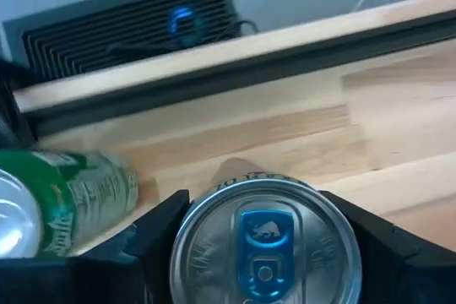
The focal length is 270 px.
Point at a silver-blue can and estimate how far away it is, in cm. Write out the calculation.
Location: (265, 249)
Endpoints: (176, 237), (355, 237)
Size in pixels = 355 - 176 = 179 px
Physical size ≈ 4.9 cm
Distance from the camera = focal length * physical size / size in pixels = 270 * 4.9 / 179 = 7.4 cm
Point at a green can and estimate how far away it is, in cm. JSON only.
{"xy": [42, 198], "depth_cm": 11.8}
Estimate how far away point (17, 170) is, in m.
0.12
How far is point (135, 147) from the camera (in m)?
0.23
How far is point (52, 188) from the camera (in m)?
0.12
